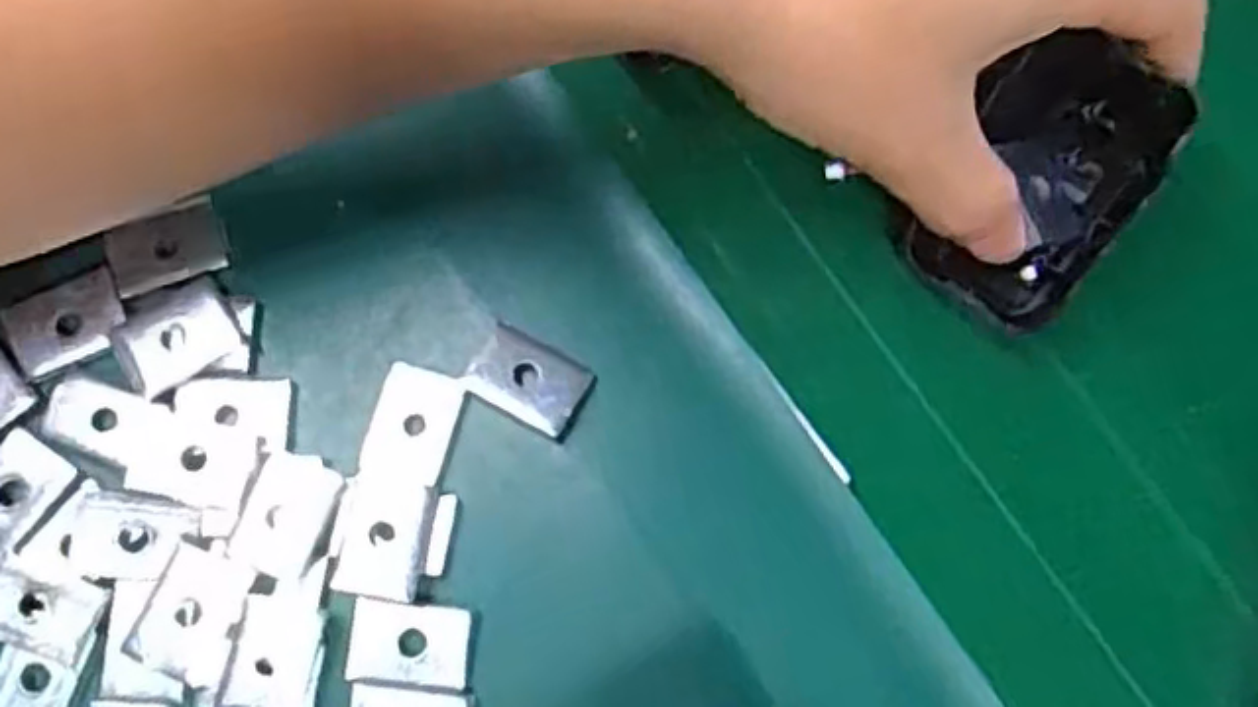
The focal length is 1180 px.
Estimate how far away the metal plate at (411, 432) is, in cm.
28.8
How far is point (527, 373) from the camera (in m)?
0.283
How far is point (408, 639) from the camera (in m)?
0.274
